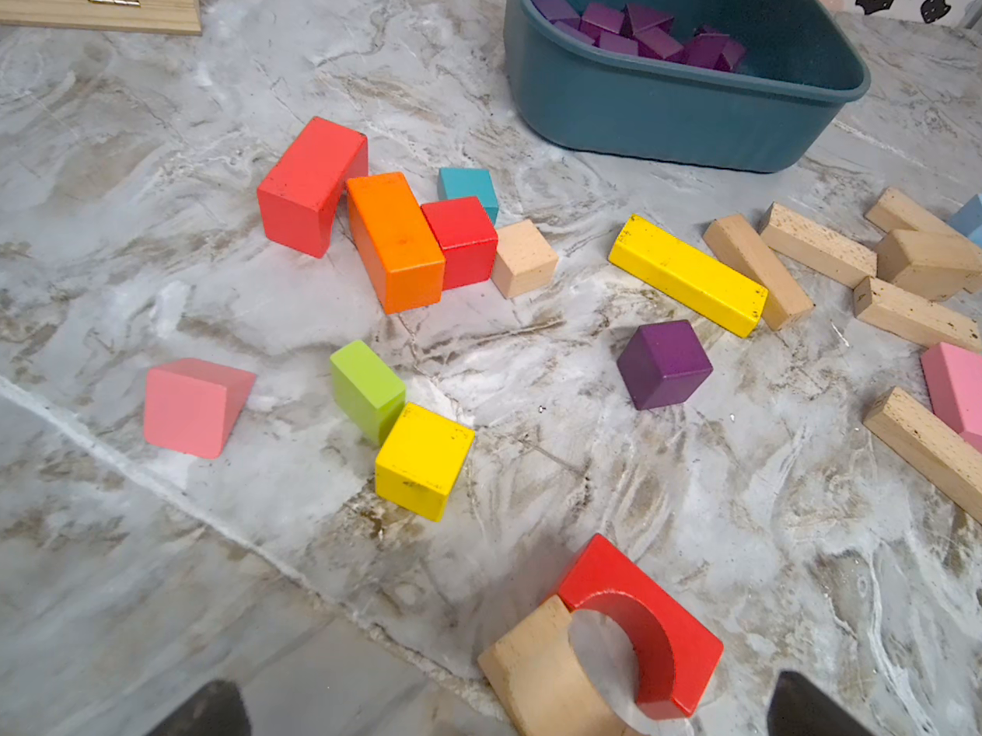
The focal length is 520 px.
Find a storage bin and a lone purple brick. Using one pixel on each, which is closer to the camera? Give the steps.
Storage bin: pixel (660, 117), depth ≈ 33.1 cm
Lone purple brick: pixel (664, 364), depth ≈ 23.9 cm
Depths: 23.9 < 33.1
Closer: lone purple brick
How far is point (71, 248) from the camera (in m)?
0.24
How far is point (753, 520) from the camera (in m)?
0.24
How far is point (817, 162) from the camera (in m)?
0.41
